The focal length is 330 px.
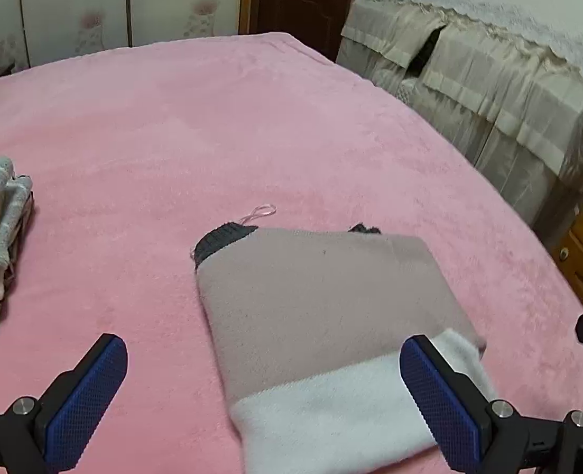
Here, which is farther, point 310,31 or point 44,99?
point 310,31

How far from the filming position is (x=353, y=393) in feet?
0.78

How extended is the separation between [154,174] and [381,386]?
1.405ft

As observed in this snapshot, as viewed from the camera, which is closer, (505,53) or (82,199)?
(82,199)

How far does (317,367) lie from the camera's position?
0.819ft

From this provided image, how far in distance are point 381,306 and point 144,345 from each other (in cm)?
23.3

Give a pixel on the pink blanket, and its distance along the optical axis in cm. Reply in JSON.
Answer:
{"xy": [167, 136], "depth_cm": 55.5}

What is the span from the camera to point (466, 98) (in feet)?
3.40

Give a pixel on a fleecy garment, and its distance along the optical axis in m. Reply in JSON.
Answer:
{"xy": [331, 309], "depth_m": 0.292}

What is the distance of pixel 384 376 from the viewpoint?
0.25 m

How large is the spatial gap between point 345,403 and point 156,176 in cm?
40.9

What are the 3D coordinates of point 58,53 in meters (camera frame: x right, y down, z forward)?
(-1.417, -1.178, 1.410)

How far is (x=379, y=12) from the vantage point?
4.569 ft

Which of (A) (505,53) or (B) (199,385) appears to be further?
(A) (505,53)

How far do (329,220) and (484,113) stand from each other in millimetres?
956

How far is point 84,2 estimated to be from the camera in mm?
1265

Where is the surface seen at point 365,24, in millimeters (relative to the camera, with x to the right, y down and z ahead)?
(441, -1180, 1512)

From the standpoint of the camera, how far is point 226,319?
284 mm

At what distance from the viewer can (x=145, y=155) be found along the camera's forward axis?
0.51m
